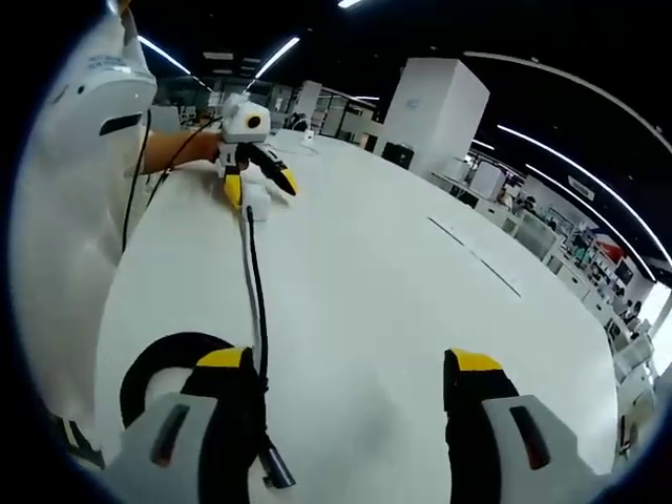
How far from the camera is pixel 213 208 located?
262 millimetres

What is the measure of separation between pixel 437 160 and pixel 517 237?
169.9cm

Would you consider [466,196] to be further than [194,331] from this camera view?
Yes

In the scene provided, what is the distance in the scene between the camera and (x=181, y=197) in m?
0.259

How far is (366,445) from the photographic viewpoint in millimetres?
97

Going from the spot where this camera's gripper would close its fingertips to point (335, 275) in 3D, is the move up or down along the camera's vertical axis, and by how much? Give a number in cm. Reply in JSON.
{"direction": "up", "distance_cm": 3.6}

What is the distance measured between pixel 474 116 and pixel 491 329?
375.4cm

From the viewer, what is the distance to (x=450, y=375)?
0.090 m

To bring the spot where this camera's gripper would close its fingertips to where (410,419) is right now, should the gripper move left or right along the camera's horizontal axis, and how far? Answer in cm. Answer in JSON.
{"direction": "right", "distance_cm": 3.1}

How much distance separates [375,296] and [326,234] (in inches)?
4.61

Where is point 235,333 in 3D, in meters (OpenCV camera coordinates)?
(-0.079, 0.054, 0.136)

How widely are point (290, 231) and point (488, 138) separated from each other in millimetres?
6478

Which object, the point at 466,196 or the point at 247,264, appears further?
the point at 466,196

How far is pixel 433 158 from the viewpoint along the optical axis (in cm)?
272.9

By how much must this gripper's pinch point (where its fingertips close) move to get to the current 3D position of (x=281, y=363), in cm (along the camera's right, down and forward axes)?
(-5.5, 1.6, 0.3)

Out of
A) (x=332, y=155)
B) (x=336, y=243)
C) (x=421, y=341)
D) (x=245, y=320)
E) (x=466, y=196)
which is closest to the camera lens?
(x=245, y=320)

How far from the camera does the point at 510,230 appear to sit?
1.790 m

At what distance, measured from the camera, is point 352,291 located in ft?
0.705

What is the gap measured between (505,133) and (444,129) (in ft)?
9.943

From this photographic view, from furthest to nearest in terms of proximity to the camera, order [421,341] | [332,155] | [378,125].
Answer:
[378,125]
[332,155]
[421,341]

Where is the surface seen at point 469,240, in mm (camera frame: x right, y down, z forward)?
(299, -38, 487)

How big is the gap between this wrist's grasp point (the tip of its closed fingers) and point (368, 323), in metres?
0.058

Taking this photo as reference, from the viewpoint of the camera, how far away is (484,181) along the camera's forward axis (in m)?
2.079

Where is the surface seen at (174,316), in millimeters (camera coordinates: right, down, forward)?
(-128, 45, 123)

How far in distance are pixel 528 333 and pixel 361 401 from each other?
293mm

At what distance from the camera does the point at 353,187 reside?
538 millimetres

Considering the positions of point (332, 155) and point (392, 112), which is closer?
point (332, 155)
